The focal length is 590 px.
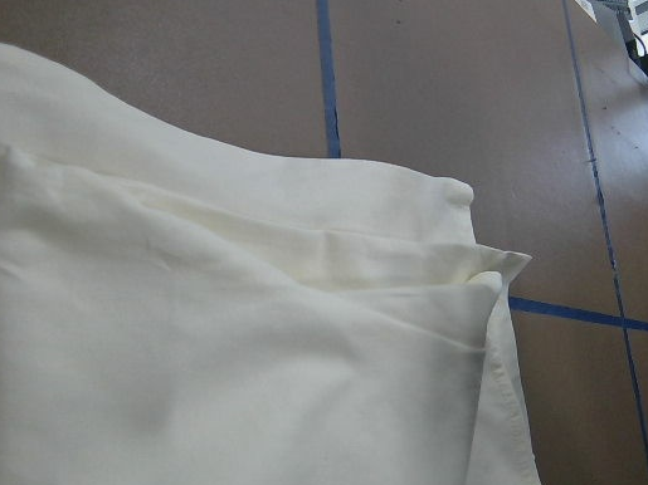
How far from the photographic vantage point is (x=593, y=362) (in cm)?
49.1

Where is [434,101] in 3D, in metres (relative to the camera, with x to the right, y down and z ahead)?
(0.078, -0.099, 0.412)

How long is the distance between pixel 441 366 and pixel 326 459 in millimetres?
85

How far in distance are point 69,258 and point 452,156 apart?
11.13 inches

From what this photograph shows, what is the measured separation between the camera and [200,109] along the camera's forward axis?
0.263m

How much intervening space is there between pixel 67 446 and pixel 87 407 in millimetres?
13

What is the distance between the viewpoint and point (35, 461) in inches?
6.70

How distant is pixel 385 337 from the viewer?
283 millimetres

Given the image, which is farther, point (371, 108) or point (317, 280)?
point (371, 108)

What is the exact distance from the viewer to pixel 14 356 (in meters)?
0.177

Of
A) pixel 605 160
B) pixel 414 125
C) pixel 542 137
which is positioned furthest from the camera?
pixel 605 160

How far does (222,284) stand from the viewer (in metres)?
0.234

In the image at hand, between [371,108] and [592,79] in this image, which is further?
[592,79]

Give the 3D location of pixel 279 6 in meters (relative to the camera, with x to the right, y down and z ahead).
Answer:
(-0.023, -0.126, 0.319)

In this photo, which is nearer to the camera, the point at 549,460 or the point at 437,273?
the point at 437,273

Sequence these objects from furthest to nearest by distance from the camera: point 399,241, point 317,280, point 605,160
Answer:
point 605,160 > point 399,241 > point 317,280

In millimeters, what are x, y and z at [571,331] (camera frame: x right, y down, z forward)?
(206, 74, 476)

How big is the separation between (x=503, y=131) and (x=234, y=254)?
1.039 ft

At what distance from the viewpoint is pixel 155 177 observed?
0.227 metres

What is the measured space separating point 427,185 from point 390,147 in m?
0.034

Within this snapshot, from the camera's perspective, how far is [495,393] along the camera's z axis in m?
0.363

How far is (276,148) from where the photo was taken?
289 millimetres
